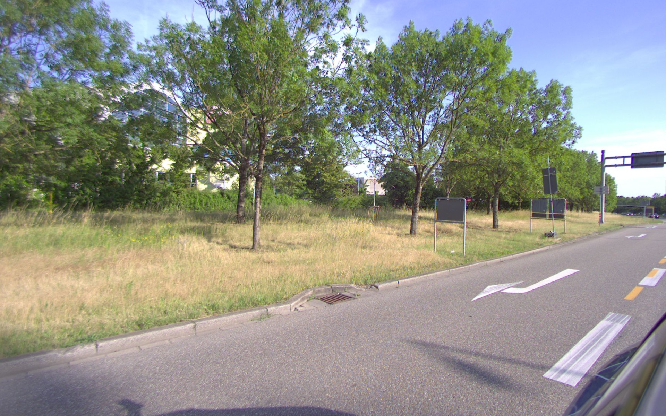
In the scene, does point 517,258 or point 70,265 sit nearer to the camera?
point 70,265

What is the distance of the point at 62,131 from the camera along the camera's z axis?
10057 millimetres

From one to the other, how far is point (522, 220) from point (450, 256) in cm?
2312

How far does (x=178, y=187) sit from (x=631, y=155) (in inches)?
1698

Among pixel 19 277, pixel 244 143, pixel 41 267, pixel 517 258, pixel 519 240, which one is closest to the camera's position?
pixel 19 277

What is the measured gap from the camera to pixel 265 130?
10826mm

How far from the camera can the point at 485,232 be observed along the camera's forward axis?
1878 centimetres

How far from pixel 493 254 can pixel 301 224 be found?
8700 mm

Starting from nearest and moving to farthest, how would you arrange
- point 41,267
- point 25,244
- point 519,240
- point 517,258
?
point 41,267, point 25,244, point 517,258, point 519,240

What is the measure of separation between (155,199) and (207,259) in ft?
69.3

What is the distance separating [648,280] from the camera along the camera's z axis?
7.18m

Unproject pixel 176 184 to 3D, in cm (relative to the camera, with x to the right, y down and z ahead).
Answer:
(-1225, -155, 2771)

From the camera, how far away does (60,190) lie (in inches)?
914

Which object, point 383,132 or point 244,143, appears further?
point 244,143

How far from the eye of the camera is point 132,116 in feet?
47.0

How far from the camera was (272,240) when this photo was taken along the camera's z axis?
43.3 feet

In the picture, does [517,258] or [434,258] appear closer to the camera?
[434,258]

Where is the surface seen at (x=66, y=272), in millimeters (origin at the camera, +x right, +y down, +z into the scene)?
(-5149, 1291, 6776)

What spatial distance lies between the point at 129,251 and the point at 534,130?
2441 centimetres

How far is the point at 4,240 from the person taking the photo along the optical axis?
8.84 m

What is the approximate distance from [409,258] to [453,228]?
38.9 ft

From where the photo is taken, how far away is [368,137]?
14858 mm

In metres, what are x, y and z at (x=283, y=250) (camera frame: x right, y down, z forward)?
(-1.33, 1.32, 10.17)
